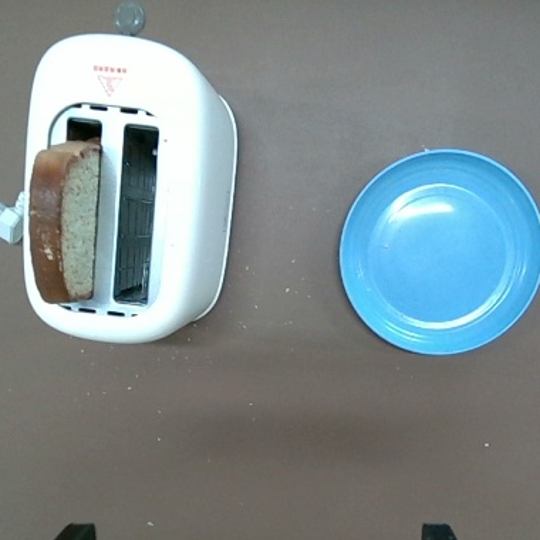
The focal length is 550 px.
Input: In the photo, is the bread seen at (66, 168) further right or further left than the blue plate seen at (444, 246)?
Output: left
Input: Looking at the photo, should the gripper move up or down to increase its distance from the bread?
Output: down
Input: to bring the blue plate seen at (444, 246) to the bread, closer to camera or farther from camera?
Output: closer
